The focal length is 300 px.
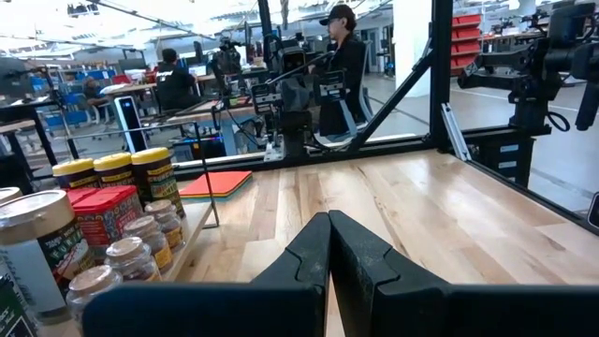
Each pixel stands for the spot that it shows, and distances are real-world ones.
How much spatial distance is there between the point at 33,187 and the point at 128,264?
13.675 ft

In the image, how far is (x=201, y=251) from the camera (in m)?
0.449

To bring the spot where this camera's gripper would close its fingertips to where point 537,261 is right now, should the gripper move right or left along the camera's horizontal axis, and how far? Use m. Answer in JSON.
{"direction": "right", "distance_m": 0.258}

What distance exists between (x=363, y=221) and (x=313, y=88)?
0.253 m

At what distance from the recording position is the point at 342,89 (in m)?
0.609

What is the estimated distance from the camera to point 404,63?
4.106 metres

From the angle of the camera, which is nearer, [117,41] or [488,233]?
[488,233]

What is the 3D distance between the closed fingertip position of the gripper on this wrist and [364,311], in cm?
4.2

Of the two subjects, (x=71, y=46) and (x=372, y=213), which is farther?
(x=71, y=46)

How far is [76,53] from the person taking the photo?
12.860 feet

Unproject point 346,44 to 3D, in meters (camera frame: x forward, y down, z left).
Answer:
(2.216, -0.928, -0.331)

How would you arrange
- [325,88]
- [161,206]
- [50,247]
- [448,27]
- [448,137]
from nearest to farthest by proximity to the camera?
[50,247] → [161,206] → [325,88] → [448,27] → [448,137]

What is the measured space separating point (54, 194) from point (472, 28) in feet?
17.028

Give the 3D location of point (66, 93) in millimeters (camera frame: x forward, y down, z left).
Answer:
(3852, -1001, 3015)

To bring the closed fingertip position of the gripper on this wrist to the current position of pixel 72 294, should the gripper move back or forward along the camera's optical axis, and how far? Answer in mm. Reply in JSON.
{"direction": "forward", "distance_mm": 119}

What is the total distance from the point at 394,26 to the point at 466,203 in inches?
166.38

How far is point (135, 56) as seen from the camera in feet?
13.253

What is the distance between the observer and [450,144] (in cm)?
72.7

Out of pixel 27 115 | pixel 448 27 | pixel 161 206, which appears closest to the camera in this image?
pixel 161 206

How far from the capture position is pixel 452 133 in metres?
0.688

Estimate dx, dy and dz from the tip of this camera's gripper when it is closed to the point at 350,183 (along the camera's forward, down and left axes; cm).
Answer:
(50.5, 0.7, -8.9)

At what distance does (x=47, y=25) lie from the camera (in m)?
3.780

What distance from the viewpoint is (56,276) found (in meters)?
0.266

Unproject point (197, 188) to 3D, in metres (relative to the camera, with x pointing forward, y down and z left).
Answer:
(0.659, 0.038, 0.228)

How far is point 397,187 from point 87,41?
4762 millimetres

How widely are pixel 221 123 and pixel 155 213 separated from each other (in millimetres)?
1970
